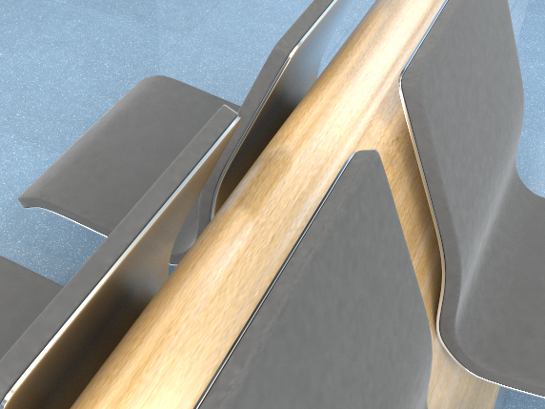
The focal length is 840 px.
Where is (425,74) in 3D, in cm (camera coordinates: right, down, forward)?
(21, -18, 117)

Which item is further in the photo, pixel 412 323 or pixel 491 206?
pixel 491 206

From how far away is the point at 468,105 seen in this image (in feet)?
4.36

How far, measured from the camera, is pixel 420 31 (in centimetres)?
145

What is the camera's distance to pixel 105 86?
2670mm

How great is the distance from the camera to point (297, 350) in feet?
2.79

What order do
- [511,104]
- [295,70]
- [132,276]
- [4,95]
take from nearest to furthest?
[132,276] → [295,70] → [511,104] → [4,95]

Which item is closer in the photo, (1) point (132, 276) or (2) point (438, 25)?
(1) point (132, 276)

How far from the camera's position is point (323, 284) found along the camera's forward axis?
90 centimetres

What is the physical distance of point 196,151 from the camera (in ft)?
3.31

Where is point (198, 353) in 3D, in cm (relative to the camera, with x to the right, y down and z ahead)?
(-8, 16, 91)

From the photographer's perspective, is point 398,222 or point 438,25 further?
point 438,25

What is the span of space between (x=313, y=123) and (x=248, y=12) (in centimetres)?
191

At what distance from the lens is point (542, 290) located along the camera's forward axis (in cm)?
156

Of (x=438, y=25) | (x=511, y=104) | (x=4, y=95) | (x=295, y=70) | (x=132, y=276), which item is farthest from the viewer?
(x=4, y=95)

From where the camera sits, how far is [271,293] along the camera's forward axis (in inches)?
33.4

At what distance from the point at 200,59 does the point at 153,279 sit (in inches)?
64.2

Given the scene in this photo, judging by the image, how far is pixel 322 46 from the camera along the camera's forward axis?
1656 millimetres

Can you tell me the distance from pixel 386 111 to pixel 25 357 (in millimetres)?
708

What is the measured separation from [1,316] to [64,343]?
64cm

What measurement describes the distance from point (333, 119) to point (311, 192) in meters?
0.17

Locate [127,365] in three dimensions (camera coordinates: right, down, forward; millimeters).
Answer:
(-157, 173, 909)

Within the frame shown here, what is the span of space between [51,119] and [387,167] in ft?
5.10
